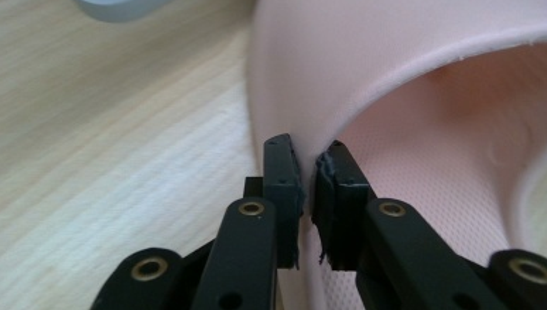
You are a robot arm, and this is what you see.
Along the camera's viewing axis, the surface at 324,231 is 85 millimeters out.
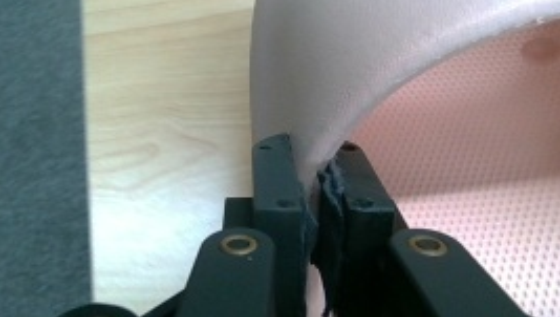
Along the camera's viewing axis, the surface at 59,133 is 853 millimeters out.
